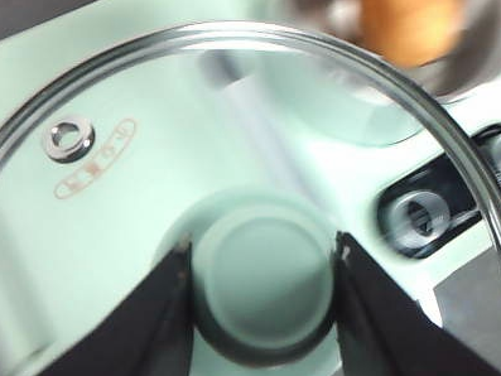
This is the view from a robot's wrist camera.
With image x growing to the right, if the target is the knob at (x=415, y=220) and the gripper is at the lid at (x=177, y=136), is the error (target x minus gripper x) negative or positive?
positive
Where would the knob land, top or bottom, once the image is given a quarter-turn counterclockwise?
top
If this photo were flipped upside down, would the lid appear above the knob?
no
